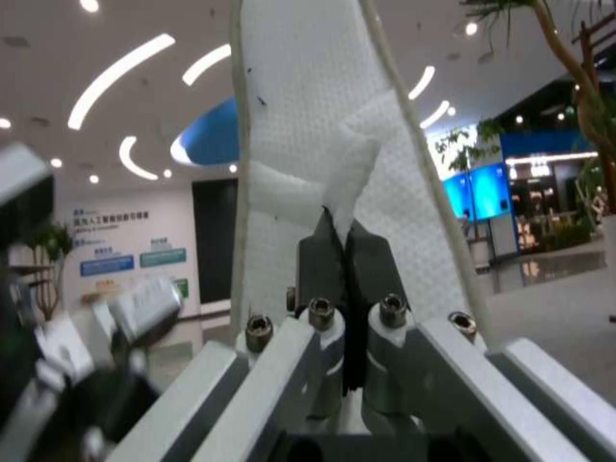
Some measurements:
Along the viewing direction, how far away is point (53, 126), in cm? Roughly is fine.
Approx. 442 centimetres.
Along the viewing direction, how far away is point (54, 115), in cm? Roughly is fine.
Approx. 425 centimetres.
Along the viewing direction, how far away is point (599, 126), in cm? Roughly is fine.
Approx. 150 centimetres.
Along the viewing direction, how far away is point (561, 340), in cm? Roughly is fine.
Approx. 164 centimetres.
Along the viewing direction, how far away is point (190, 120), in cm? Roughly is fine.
Approx. 502 centimetres.
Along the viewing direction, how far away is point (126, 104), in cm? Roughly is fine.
Approx. 437 centimetres.
